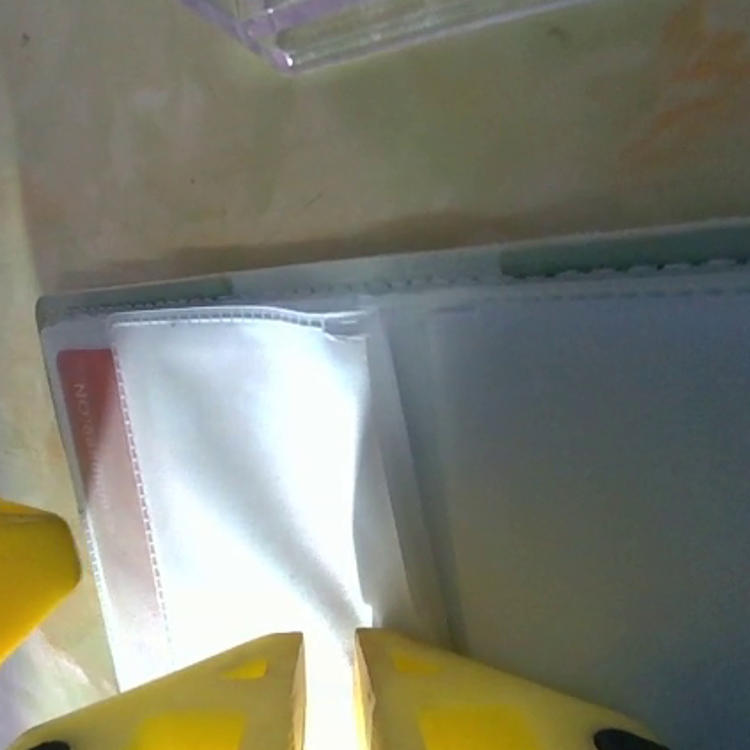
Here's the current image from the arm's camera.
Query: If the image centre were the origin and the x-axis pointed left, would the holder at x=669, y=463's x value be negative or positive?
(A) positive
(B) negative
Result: B
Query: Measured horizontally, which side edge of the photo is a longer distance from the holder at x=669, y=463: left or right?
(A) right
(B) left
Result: B
